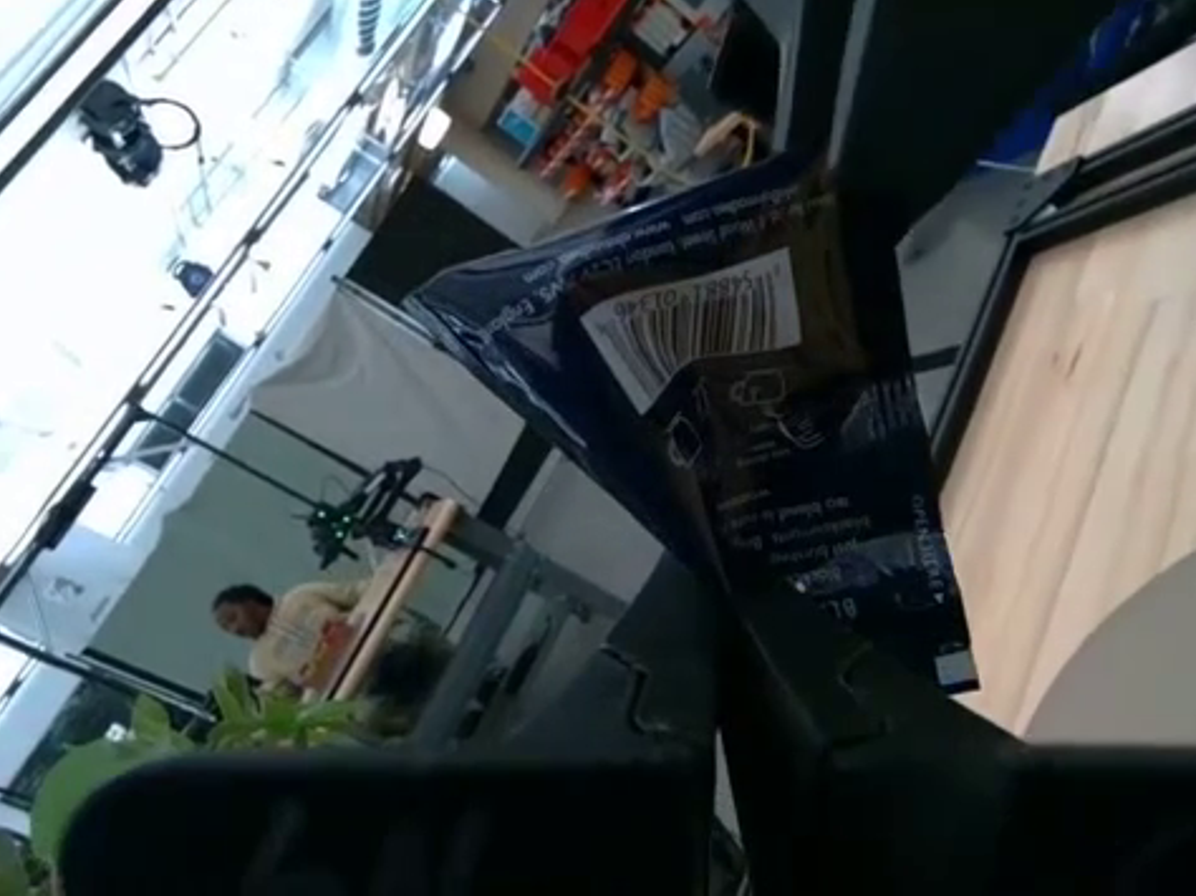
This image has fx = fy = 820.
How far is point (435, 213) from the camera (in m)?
4.69
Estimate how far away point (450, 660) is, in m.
2.75
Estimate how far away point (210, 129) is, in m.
4.23
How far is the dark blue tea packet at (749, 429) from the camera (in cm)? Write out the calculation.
Physical size ≈ 4.3 cm
Edges: (656, 533), (895, 266)
Size in the image = √((895 - 656)² + (533 - 266)²) = 358 px
Distance from the camera = focal length · physical size / size in the image = 820 · 4.3 / 358 = 9.8 cm
